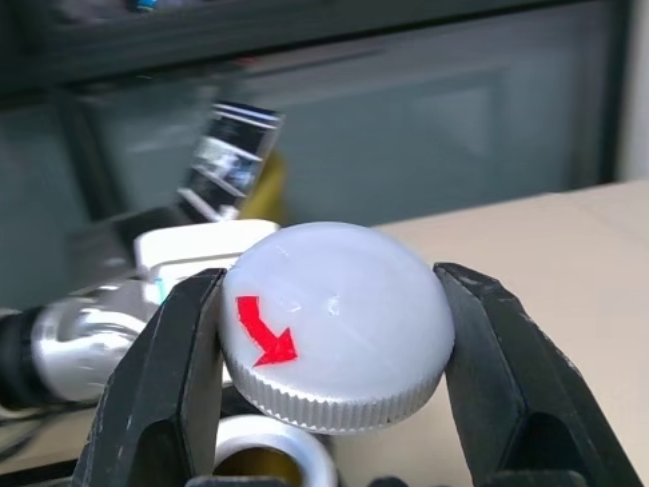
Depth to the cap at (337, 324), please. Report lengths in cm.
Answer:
10.4 cm
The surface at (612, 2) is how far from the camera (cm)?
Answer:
145.5 cm
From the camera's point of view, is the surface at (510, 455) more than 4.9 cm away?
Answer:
yes
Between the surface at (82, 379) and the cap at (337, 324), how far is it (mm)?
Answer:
203 mm
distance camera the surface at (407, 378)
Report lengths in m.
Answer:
0.099 m
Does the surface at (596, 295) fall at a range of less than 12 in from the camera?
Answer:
no
